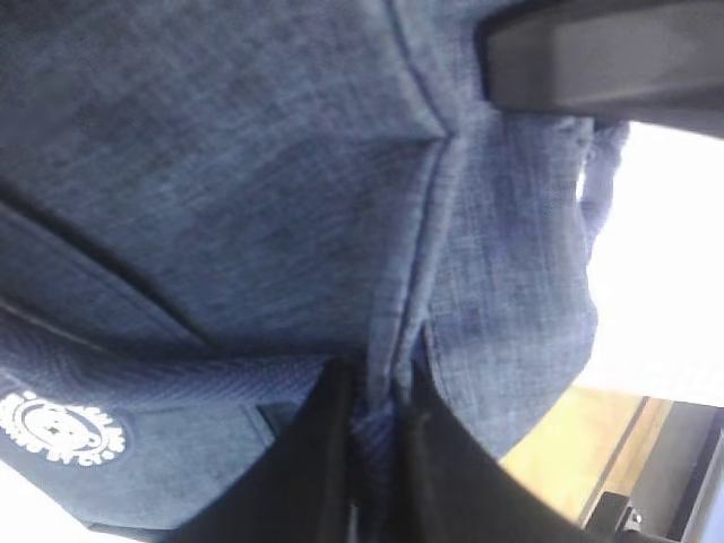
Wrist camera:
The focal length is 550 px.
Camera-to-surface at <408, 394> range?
About 9.9 cm.

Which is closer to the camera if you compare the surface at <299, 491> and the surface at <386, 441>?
The surface at <299, 491>.

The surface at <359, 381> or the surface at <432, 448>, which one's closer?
The surface at <432, 448>.

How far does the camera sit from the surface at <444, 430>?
About 8.8 cm.

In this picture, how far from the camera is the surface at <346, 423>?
About 9.2 cm.

